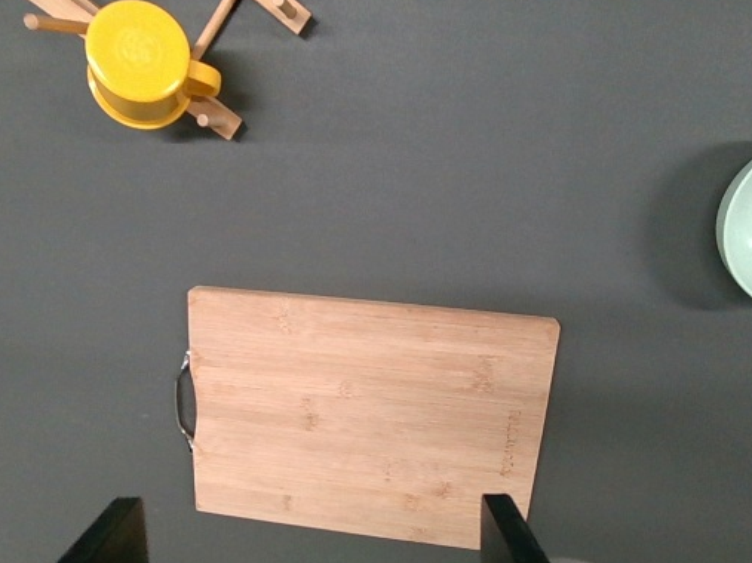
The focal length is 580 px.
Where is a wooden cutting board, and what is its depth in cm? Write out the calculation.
Position in the image: (355, 417)
Edge pixels: (196, 404), (541, 435)
Size in the image = √((541 - 196)² + (435 - 404)²) = 346 px
True size ≈ 32.4 cm
Distance from the camera = focal length × true size / size in the image = 580 × 32.4 / 346 = 54.3 cm
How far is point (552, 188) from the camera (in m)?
0.47
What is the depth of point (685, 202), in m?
0.46
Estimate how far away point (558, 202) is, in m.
0.47
